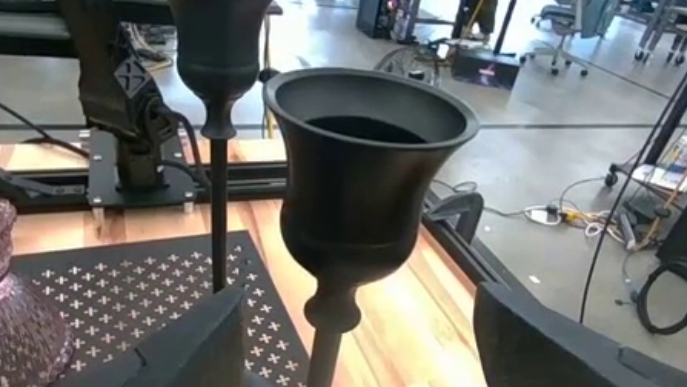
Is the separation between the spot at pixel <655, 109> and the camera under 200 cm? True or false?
False.
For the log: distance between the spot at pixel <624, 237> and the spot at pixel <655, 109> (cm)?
256.2 cm.
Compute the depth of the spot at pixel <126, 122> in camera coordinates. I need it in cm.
54.0 cm.
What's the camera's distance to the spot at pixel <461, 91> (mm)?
4090 mm.
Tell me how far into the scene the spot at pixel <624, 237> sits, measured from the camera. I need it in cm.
246.7 cm.
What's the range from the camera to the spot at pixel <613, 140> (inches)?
143.5 in.
